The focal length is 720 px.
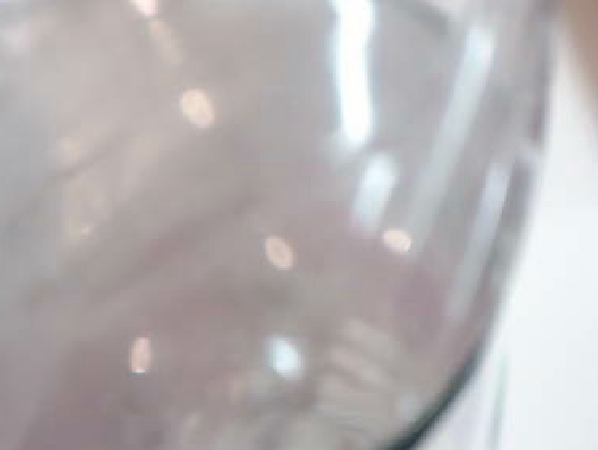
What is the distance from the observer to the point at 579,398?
0.409 metres

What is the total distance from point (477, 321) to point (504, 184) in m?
0.078

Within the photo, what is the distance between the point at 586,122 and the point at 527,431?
0.197 meters

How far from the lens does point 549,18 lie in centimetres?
42.7

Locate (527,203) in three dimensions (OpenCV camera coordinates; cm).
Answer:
(12.7, -1.2, 39.6)

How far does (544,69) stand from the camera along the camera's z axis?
419 mm

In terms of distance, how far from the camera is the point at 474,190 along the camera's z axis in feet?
1.221

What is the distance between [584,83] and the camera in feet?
1.472

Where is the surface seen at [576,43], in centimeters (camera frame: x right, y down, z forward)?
(17.5, -11.4, 44.6)

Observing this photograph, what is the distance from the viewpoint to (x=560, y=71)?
431 millimetres

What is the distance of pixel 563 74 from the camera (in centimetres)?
43.2

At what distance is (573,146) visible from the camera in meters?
0.434

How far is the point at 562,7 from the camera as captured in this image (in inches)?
17.20

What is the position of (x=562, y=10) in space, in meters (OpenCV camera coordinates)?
(0.163, -0.133, 0.437)
